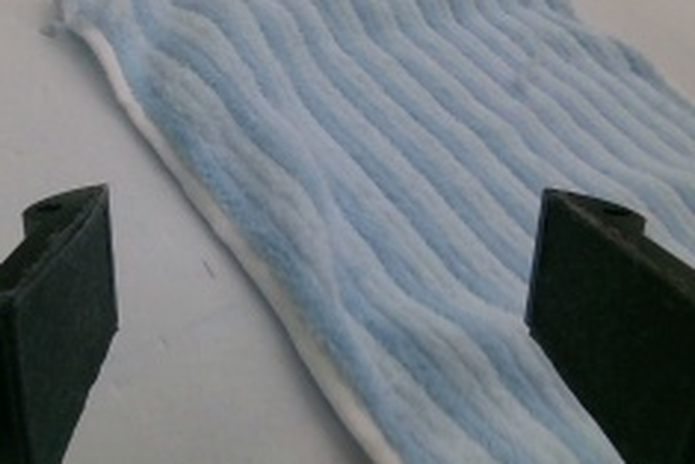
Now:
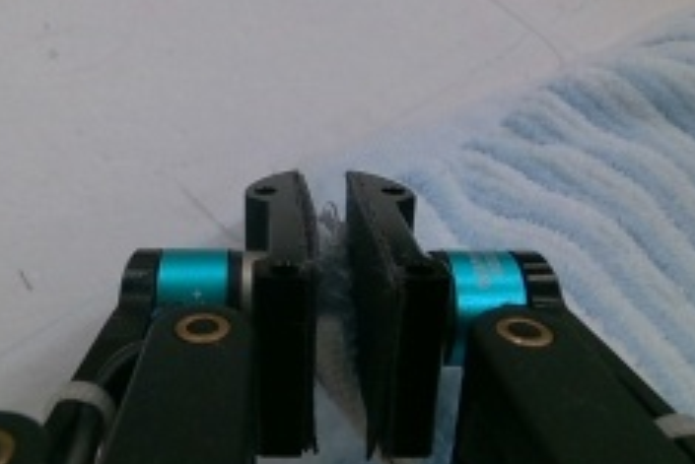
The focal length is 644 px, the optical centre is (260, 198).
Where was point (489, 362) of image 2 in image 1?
on the gripper
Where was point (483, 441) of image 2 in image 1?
on the gripper
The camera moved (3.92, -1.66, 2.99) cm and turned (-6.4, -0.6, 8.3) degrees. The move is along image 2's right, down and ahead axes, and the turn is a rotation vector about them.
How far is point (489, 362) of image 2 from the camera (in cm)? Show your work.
Match in image 1: it moves with the camera, so can't triangulate
Depth ≈ 6.7 cm
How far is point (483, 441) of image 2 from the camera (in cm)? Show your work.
Match in image 1: it moves with the camera, so can't triangulate
Depth ≈ 7.1 cm
